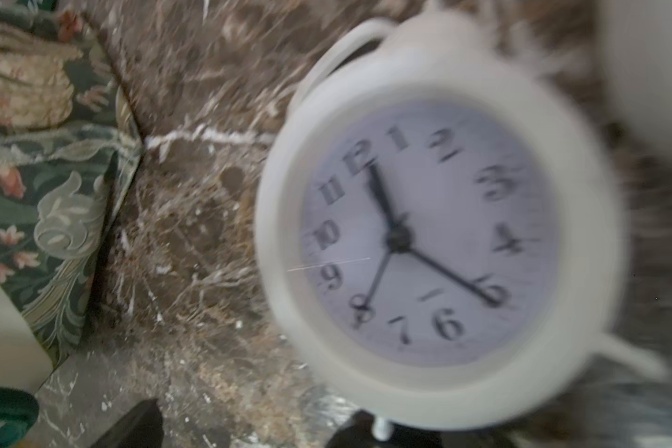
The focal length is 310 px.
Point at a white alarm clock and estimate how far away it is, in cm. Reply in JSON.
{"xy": [440, 222], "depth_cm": 7.7}
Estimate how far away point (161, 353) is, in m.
0.211
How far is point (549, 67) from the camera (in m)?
0.088
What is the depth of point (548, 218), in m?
0.063
